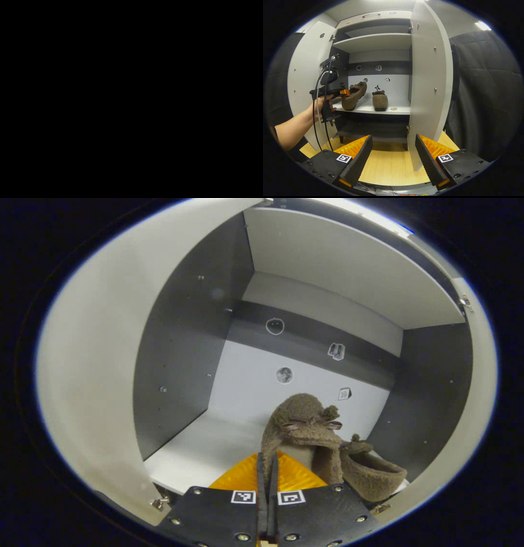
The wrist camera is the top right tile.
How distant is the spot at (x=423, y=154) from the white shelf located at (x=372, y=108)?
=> 41.1 centimeters.
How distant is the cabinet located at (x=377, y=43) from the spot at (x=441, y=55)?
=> 56.5 centimeters.
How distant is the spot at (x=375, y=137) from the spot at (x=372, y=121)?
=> 22.0 centimeters.
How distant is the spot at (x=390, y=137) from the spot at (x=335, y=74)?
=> 46.7 centimeters.
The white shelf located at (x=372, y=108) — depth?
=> 47.0 centimeters.
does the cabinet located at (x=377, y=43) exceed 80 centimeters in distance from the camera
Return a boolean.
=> False
